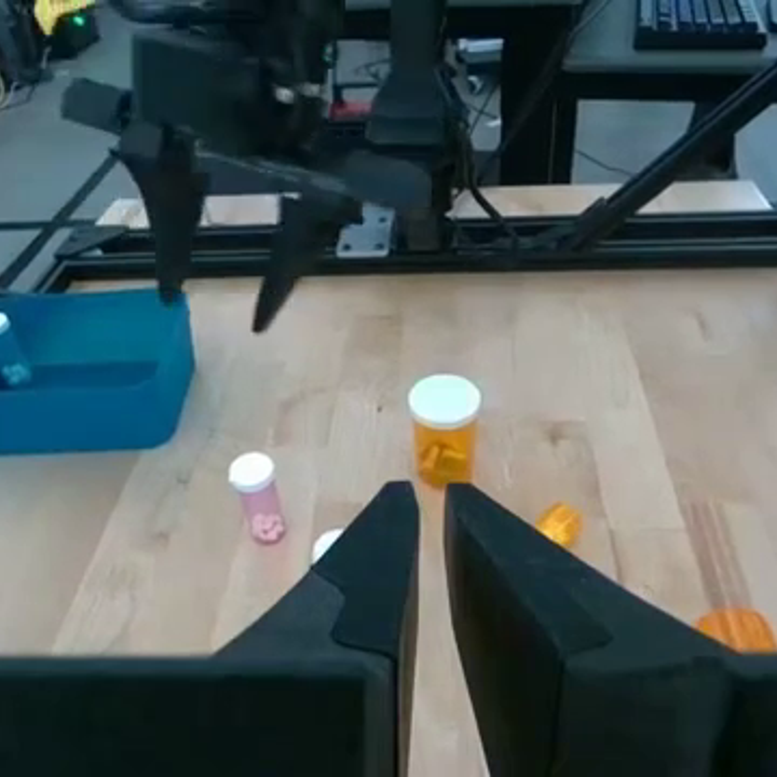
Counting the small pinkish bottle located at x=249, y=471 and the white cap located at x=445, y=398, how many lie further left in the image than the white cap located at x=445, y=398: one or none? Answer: one
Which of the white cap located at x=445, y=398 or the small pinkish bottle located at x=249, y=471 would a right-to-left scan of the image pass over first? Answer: the white cap
